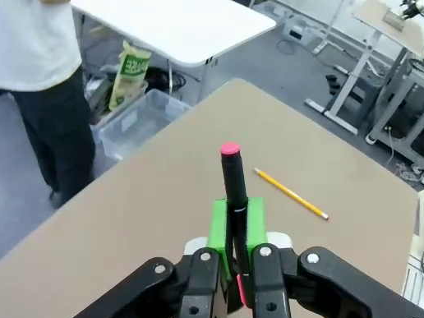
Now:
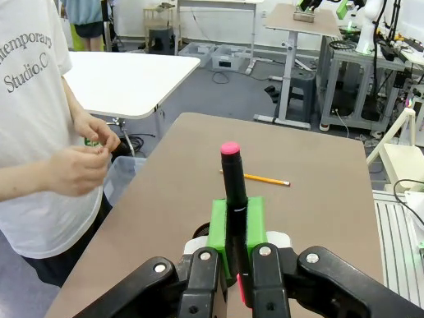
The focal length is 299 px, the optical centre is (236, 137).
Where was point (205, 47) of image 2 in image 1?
[282, 10]
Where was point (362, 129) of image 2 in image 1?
[406, 158]
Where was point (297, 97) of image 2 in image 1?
[356, 98]
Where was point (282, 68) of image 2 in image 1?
[350, 62]
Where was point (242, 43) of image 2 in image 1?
[320, 21]
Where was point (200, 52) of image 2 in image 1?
[275, 13]
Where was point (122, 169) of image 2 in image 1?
[153, 103]
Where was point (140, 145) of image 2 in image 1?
[181, 84]
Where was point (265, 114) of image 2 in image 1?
[317, 102]
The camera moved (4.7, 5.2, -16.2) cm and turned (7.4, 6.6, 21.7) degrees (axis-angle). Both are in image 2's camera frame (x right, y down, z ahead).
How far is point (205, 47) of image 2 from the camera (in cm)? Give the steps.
Match in image 1: (282, 10)
Lens distortion: too large to triangulate
Estimated depth ≈ 405.4 cm
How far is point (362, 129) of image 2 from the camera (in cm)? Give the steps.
Match in image 1: (406, 158)
Lens distortion: too large to triangulate
Estimated depth ≈ 265.2 cm
